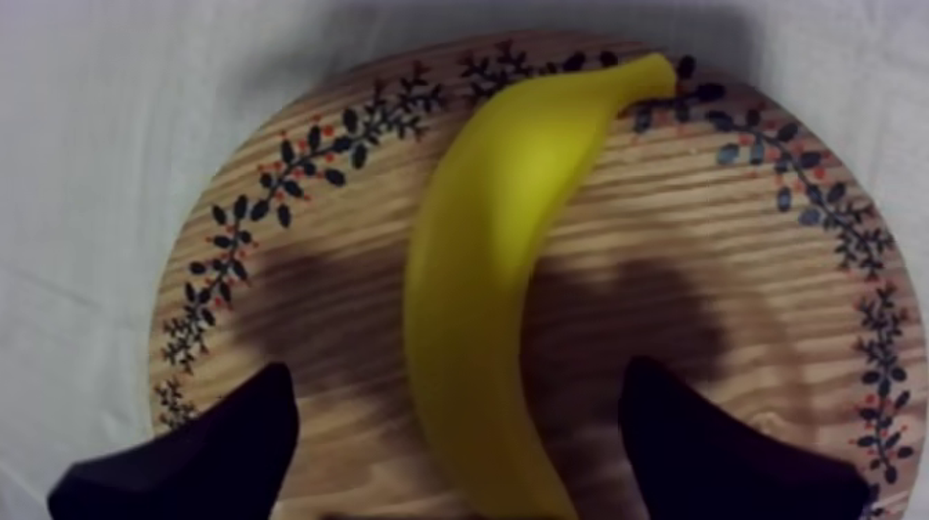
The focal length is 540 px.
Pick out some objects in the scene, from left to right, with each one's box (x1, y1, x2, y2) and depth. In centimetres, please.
- round wooden plate: [149, 32, 926, 519], 14.9 cm
- yellow banana: [404, 54, 675, 520], 12.8 cm

